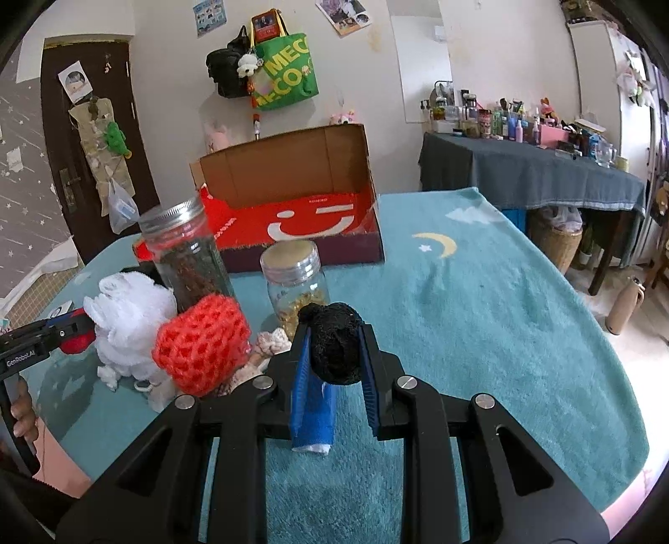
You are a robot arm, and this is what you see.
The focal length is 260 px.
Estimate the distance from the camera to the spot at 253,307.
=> 25.1 centimetres
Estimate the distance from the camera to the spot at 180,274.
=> 17.4 centimetres
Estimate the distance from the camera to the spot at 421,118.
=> 117.4 centimetres
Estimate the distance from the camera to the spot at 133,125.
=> 119.3 centimetres
